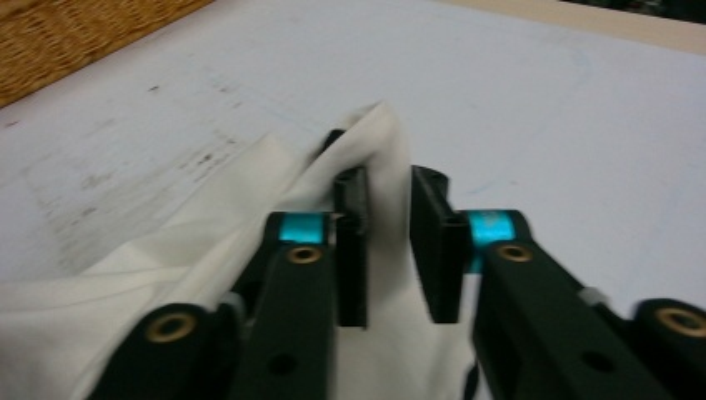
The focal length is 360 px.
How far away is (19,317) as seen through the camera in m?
0.16

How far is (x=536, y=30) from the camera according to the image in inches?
11.21

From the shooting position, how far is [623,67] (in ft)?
0.78

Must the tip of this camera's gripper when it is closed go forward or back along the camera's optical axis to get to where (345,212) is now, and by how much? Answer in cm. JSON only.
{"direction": "back", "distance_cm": 2.8}

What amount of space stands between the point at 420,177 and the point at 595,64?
222 mm

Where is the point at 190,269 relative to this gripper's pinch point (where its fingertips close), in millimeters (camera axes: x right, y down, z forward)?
(-87, 27, 62)

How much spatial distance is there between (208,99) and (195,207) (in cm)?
13.6

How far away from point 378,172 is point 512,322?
0.06 metres

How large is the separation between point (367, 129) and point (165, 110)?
25.9 cm

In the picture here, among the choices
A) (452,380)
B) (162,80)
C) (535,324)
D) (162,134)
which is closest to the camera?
(535,324)

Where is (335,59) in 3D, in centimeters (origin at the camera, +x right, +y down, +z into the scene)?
(-1.4, -11.9, 30.7)

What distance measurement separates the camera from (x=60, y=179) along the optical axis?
263mm

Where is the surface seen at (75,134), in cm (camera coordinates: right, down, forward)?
(-23.1, -5.4, 29.9)

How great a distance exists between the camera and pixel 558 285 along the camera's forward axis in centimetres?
6.2

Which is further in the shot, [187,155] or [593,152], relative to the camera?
[187,155]

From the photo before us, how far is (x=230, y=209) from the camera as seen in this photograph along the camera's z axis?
19.6 cm

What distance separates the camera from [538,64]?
10.07 inches

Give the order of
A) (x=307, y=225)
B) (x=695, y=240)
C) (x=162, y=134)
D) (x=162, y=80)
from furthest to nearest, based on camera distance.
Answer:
(x=162, y=80) > (x=162, y=134) > (x=695, y=240) > (x=307, y=225)

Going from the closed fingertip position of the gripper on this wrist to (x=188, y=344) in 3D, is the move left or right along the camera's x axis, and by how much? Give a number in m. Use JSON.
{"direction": "left", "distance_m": 0.033}

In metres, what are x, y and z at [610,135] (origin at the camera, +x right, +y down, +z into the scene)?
(0.145, -0.036, 0.202)

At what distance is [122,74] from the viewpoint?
0.36 meters

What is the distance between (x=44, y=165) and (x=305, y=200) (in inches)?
11.21

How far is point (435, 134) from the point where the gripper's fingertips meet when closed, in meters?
0.13

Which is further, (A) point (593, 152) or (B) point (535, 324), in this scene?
(A) point (593, 152)

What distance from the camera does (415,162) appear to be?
21.4 centimetres

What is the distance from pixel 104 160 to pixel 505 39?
32.2 cm
